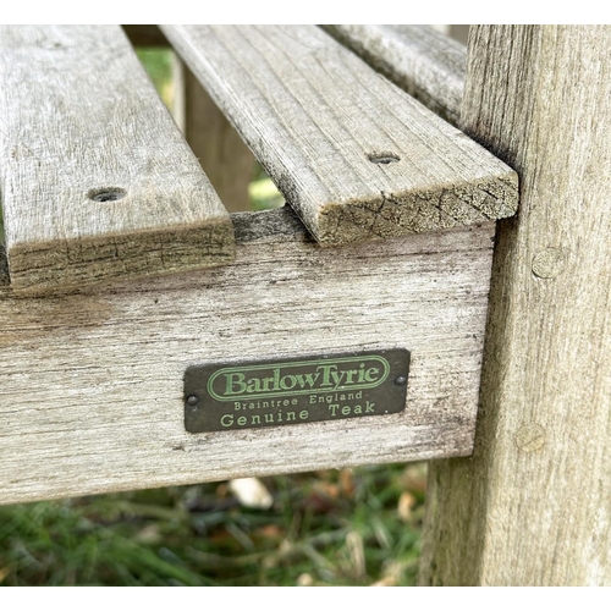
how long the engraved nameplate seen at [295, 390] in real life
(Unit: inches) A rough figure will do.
The estimate for the length of the engraved nameplate seen at [295, 390] is 3 in.
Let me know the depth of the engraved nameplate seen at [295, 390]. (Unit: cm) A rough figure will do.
Relative to the camera, the engraved nameplate seen at [295, 390] sits at a depth of 42 cm.
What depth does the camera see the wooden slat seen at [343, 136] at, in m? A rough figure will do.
From the lens, the wooden slat seen at [343, 136] is about 0.42 m away.
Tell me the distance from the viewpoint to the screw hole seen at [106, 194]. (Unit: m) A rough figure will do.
From where the picture was taken, the screw hole seen at [106, 194] is about 0.39 m away.
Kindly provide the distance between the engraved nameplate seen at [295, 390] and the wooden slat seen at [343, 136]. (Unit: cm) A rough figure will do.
The engraved nameplate seen at [295, 390] and the wooden slat seen at [343, 136] are 8 cm apart.
